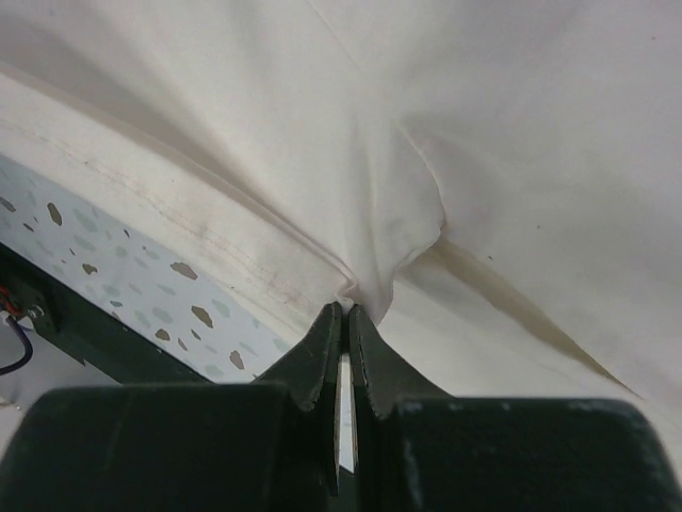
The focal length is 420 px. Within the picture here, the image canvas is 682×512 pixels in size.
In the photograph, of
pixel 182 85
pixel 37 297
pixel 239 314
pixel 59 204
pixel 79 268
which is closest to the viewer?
pixel 182 85

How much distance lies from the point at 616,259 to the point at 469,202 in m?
0.048

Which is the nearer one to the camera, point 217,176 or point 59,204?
point 217,176

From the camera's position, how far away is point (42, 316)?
38.6 centimetres

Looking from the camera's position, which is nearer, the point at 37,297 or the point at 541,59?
the point at 541,59

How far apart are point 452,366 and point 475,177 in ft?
0.277

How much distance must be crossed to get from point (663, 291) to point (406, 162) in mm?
89

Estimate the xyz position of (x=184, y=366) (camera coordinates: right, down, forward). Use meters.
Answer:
(-0.134, 0.084, 0.340)

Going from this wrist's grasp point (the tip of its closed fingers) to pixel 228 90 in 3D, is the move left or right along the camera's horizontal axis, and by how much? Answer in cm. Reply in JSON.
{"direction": "left", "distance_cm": 4.2}

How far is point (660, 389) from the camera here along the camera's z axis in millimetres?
143

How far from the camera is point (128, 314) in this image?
33.1 cm

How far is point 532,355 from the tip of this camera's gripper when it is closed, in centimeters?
7.2

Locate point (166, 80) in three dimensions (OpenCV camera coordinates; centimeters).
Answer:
(-6.9, -6.9, 15.8)

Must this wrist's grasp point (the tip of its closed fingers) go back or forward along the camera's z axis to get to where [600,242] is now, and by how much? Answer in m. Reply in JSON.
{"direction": "back", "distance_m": 0.022}

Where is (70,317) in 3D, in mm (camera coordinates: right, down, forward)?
(-256, 50, 380)

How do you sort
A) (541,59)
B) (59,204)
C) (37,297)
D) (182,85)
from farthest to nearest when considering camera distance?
(37,297)
(59,204)
(182,85)
(541,59)

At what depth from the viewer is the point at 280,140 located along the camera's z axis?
0.489 ft

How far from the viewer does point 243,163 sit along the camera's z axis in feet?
0.518

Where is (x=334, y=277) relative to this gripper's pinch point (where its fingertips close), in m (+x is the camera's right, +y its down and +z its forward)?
(-0.004, -0.012, 0.003)

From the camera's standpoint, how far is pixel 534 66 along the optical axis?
110 millimetres

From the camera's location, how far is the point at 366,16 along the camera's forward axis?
0.392 feet

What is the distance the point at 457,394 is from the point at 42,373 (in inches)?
26.25

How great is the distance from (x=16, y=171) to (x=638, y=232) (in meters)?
0.350

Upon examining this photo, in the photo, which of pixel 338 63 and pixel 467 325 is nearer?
pixel 338 63

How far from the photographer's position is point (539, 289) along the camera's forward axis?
14.3 centimetres

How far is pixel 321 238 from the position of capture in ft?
0.502
